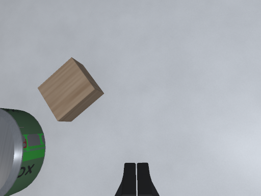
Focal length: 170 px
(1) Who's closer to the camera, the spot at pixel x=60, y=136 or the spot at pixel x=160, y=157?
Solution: The spot at pixel x=160, y=157.
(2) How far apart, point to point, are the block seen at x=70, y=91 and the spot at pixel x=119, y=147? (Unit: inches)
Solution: 2.7 inches.
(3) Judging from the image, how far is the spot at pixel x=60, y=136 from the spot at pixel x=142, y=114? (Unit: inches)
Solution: 3.4 inches.
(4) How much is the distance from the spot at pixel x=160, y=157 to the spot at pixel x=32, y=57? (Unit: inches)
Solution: 7.0 inches.
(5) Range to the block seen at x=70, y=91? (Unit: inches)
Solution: 5.9 inches.
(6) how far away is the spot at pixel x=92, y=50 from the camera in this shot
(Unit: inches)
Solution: 7.0 inches.
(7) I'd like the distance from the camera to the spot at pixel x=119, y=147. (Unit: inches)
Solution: 6.1 inches.
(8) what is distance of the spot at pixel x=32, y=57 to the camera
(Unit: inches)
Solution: 7.7 inches.
